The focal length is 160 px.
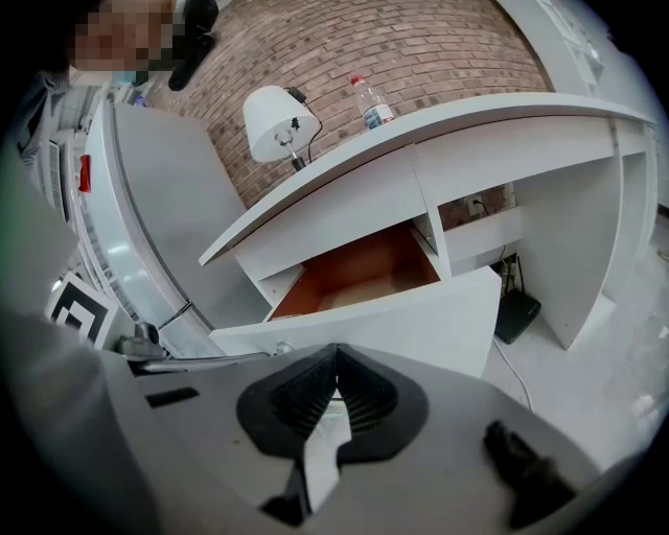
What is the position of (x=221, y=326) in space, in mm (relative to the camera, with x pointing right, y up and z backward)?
(-363, -190, -397)

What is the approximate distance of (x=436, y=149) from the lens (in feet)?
0.433

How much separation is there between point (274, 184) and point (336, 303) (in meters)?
0.674

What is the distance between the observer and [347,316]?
107 mm

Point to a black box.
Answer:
[517, 315]

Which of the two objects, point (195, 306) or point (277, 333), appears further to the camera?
point (195, 306)

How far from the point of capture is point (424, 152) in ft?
0.445

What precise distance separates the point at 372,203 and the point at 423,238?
11.3cm

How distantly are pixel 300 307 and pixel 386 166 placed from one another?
310mm

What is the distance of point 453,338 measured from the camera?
3.57 inches

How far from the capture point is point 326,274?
0.393m

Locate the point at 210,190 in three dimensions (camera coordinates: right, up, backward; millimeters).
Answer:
(-541, 312, -515)

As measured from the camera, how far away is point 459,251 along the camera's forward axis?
1.801 ft

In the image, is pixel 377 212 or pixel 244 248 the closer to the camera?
pixel 377 212

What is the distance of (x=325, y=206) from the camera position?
186 mm

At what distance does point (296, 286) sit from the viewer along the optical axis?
351 millimetres

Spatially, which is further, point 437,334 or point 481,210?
point 481,210

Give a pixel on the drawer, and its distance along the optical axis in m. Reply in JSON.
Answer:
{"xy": [362, 272], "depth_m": 0.365}

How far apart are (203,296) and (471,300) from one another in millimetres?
580
